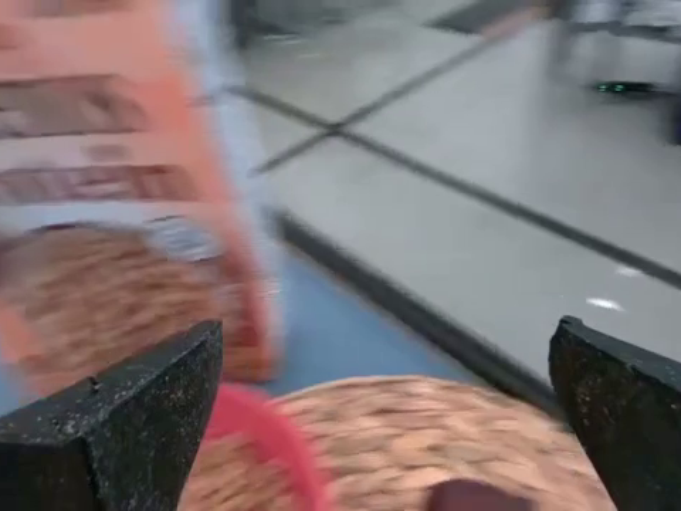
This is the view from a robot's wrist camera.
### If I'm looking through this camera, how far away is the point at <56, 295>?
29.8 centimeters

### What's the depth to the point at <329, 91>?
260.4 centimeters

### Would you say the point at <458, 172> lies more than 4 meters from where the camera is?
No

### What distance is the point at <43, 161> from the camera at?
22.0 centimeters

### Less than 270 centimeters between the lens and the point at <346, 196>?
Yes

